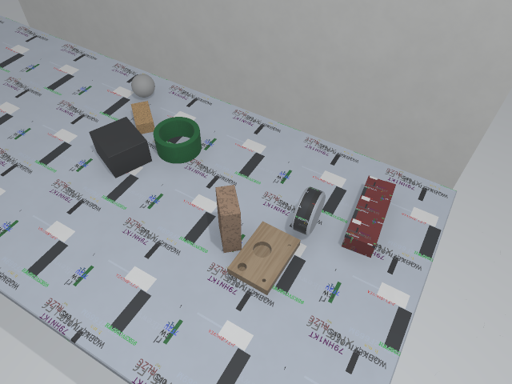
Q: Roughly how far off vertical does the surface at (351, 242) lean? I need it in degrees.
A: 1 degree
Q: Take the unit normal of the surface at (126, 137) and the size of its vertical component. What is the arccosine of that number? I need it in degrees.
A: 0 degrees
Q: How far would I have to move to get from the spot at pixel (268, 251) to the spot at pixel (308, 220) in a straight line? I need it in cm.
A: 9.4 cm
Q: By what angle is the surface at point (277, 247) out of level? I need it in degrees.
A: 0 degrees
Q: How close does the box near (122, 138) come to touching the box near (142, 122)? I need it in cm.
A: 1.4 cm
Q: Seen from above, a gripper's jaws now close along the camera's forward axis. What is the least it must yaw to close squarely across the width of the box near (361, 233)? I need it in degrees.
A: 65 degrees
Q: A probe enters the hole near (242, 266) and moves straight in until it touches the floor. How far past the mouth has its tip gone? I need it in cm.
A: 1.3 cm
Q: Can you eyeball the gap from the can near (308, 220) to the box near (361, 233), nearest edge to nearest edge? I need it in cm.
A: 5.7 cm
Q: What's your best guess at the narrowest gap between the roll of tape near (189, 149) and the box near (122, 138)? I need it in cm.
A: 1.9 cm
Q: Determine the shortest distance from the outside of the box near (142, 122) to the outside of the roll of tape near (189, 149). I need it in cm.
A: 3.2 cm
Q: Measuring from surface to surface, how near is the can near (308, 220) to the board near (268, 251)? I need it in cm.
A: 1.1 cm
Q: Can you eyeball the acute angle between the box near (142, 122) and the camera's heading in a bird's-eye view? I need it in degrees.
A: 20 degrees
